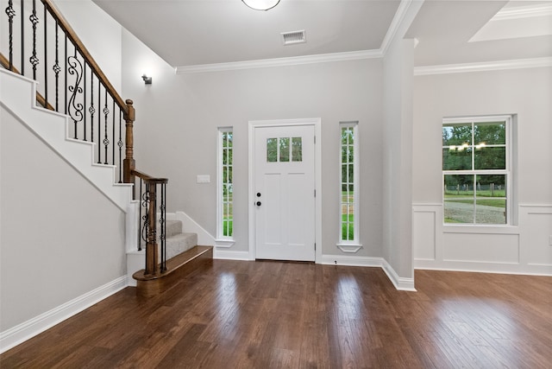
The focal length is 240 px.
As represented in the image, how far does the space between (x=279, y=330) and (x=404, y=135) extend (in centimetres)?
231

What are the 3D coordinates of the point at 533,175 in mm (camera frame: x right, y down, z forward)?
(3355, -112, 3178)

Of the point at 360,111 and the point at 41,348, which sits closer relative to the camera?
the point at 41,348

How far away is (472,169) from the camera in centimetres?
336

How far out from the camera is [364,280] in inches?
116

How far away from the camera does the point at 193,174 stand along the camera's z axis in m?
3.92

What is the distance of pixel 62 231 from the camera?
6.81ft

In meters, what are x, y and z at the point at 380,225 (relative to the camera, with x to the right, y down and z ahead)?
(1.49, 0.58, 3.47)

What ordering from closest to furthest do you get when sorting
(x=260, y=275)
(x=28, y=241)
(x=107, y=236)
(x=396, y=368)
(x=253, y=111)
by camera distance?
1. (x=396, y=368)
2. (x=28, y=241)
3. (x=107, y=236)
4. (x=260, y=275)
5. (x=253, y=111)

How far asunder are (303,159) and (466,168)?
2.25 metres

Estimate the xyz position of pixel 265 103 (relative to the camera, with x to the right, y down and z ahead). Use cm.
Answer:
(-16, -124, 373)

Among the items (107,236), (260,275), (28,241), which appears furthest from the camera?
(260,275)

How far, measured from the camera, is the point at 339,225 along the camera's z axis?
3.58m

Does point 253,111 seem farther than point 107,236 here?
Yes

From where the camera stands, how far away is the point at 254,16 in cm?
272

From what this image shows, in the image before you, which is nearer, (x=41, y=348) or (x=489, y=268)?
(x=41, y=348)

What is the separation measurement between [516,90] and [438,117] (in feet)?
3.29

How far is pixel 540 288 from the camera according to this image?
2.75 meters

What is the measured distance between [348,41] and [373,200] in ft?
7.11

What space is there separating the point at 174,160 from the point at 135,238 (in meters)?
1.48

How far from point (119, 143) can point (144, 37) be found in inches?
56.7

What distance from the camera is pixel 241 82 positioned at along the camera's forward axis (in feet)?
12.5

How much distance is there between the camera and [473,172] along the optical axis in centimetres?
335
